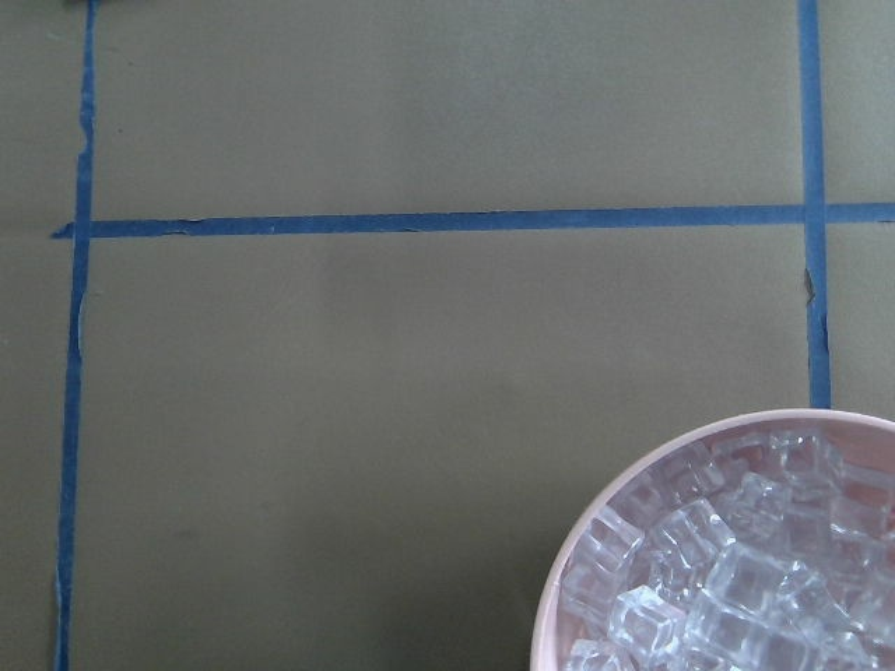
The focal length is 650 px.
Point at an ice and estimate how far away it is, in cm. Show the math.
Position in the image: (645, 625)
Edges: (614, 605), (676, 648)
Size in the image = √((676 − 614)² + (648 − 605)²) = 75 px
Actual size ≈ 3.0 cm
Depth = focal length × actual size / size in the image = 650 × 3.0 / 75 = 26.0 cm
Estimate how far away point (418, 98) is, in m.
0.362
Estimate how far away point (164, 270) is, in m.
0.370
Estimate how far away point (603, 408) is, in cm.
33.9
